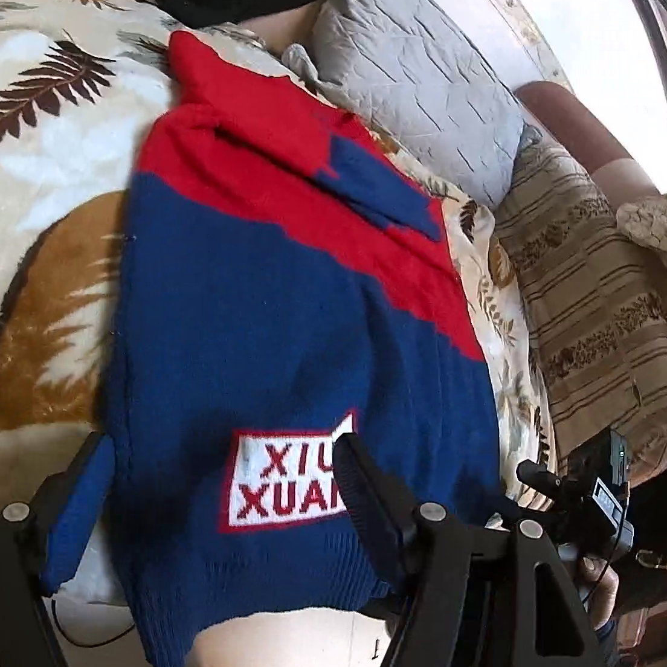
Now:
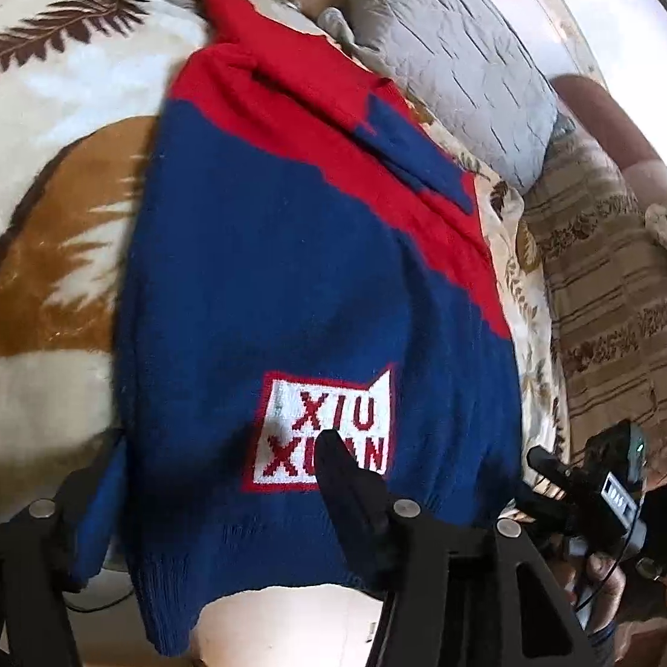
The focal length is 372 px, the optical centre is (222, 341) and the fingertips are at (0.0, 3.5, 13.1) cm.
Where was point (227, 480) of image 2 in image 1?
[206, 524]
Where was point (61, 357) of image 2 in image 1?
[55, 429]
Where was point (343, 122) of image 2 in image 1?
[306, 170]
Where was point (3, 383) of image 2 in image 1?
[7, 453]
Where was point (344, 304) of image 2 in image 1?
[307, 356]
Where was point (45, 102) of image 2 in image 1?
[22, 185]
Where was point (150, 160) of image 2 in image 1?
[122, 239]
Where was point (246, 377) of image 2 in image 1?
[216, 435]
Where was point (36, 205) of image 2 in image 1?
[21, 292]
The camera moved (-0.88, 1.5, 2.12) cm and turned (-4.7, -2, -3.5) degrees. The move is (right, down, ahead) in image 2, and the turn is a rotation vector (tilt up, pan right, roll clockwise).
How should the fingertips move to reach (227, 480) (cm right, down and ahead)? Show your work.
Match in image 1: (206, 524)
Lens distortion: too large to triangulate
Estimated depth ≈ 12.6 cm
Right of the camera ≈ 0.2 cm
Down from the camera ≈ 5.0 cm
From the fingertips = (right, down, depth) − fingertips = (0.2, 5.0, 12.6) − (0.0, 3.5, 13.1) = (0.2, 1.5, -0.5) cm
Between the fingers? maybe
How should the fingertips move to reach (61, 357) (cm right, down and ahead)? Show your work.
Match in image 1: (55, 429)
Lens distortion: too large to triangulate
Estimated depth ≈ 12.3 cm
Right of the camera ≈ -5.7 cm
Down from the camera ≈ 0.6 cm
From the fingertips = (right, down, depth) − fingertips = (-5.7, 0.6, 12.3) − (0.0, 3.5, 13.1) = (-5.7, -2.9, -0.8) cm
Between the fingers? no
